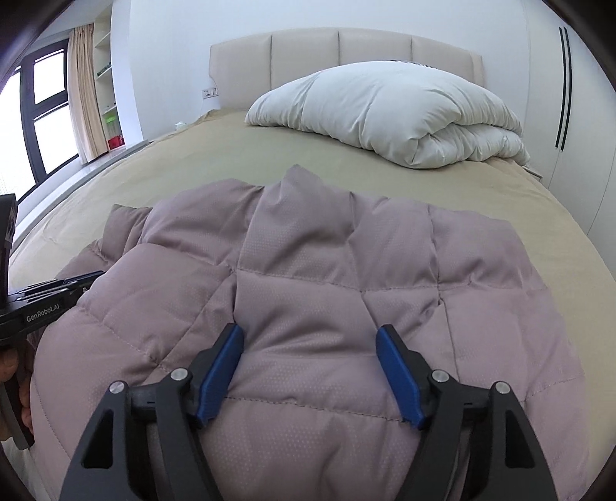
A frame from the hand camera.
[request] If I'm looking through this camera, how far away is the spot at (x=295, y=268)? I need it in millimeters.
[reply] 127 millimeters.
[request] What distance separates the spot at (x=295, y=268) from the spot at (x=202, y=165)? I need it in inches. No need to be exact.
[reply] 18 inches.
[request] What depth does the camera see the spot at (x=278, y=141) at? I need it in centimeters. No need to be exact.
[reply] 54 centimeters.
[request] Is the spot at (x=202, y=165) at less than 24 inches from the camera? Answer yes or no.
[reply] Yes.
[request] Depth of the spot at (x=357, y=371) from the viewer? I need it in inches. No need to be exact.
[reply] 4 inches.
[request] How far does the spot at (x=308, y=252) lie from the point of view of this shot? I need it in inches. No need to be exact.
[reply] 5 inches.
